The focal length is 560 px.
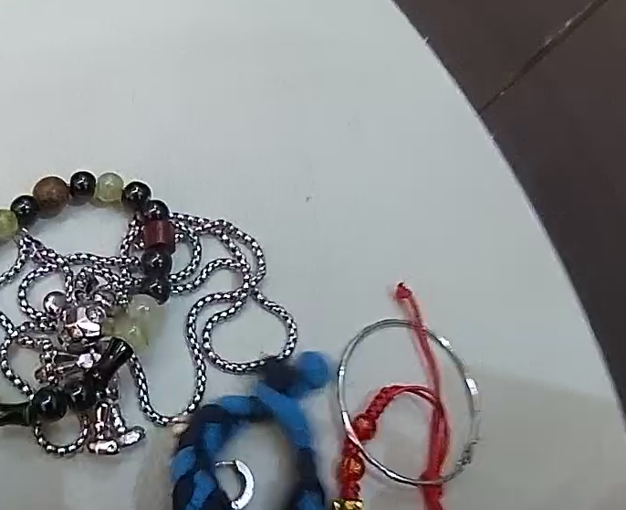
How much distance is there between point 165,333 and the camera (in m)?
0.138

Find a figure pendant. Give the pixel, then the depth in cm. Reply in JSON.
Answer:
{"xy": [82, 334], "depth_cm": 12.4}

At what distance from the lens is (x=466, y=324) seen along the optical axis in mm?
185

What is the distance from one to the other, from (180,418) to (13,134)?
9.4 cm

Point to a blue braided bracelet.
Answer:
(199, 483)

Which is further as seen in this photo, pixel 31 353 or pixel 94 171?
pixel 94 171

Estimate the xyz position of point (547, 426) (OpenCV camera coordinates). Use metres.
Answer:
(0.087, 0.056, 0.185)

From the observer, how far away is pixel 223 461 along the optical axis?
0.130 metres

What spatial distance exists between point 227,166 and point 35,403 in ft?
0.299

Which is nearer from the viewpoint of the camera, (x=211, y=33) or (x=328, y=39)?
(x=211, y=33)

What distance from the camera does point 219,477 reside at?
0.128m

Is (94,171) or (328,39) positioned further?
(328,39)

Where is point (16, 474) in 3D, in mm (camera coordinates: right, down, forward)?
(-66, 48, 107)

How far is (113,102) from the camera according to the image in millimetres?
162

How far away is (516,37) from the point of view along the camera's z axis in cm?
55.7

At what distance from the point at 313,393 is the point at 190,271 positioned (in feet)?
0.153

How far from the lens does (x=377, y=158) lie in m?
0.199

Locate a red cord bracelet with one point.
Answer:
(378,483)

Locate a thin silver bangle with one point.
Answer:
(409,401)

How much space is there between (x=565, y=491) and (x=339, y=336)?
105mm

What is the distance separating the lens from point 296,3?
222 mm
